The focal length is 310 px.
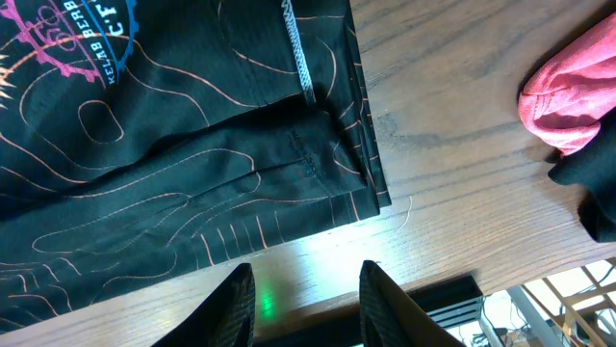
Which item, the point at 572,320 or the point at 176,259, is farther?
the point at 572,320

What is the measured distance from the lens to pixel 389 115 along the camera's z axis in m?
0.154

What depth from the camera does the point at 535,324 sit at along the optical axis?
54.85 inches

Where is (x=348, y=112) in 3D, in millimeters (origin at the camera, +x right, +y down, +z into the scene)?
(20, -27, 141)

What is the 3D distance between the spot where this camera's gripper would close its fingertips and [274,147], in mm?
61

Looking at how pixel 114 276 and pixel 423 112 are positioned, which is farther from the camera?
pixel 114 276

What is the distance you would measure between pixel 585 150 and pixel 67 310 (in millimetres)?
344

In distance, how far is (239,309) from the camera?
74 mm

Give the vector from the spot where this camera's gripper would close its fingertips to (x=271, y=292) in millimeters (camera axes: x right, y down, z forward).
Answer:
(-26, 61, 153)

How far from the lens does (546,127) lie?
0.166 m

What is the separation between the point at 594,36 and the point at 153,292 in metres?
0.290

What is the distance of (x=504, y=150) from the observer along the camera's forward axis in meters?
0.184

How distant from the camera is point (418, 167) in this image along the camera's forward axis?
0.594ft

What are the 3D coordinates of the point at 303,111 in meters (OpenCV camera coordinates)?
(-0.001, -0.026, 0.131)

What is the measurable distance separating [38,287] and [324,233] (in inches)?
7.18

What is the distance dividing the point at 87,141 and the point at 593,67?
226 mm

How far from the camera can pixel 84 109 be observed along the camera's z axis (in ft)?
0.394

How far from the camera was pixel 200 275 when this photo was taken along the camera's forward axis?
21.8cm

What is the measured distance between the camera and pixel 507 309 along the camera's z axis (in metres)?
2.184

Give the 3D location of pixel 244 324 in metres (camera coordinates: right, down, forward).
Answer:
(-0.016, 0.039, 0.081)

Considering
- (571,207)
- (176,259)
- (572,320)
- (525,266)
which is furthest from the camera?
(572,320)

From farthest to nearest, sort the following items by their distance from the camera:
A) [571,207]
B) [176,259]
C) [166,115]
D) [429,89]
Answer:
[571,207] > [176,259] > [429,89] > [166,115]

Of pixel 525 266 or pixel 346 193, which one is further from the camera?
pixel 525 266

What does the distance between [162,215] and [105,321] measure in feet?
0.479

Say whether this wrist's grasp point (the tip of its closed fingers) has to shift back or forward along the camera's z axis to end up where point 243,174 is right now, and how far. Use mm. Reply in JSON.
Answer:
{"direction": "forward", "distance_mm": 48}

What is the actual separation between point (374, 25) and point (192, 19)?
0.228ft

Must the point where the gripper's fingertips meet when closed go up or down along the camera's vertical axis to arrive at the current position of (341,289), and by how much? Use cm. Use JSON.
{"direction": "down", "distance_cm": 6.4}
